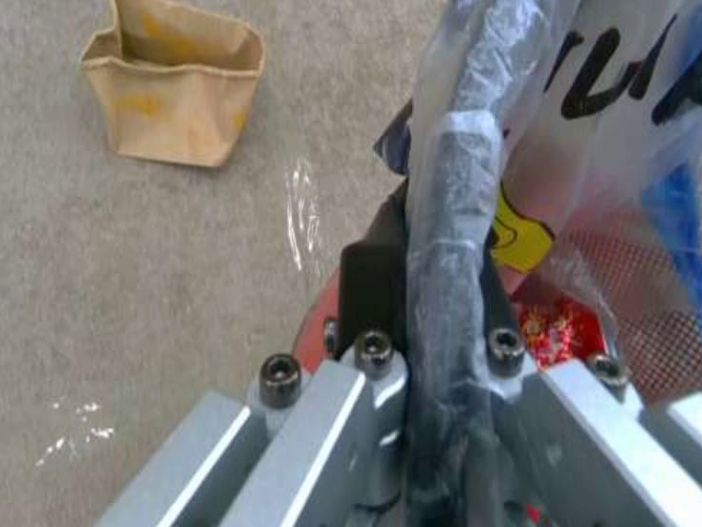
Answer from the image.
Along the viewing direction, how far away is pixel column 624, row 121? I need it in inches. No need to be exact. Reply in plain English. I'd say 7 inches.
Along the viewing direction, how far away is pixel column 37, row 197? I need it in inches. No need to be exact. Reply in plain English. I'd say 18 inches.
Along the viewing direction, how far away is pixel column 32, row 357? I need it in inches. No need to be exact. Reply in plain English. I'd say 16 inches.
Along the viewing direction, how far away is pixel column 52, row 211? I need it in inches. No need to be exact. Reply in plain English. I'd say 18 inches.
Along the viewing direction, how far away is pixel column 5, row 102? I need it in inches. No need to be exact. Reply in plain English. I'd say 19 inches.
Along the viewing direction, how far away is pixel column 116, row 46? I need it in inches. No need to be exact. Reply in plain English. I'd say 18 inches.
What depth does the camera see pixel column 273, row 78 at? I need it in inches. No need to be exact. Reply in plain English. Somewhere near 22 inches.
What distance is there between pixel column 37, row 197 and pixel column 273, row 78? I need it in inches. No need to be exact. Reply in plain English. Close to 10 inches.
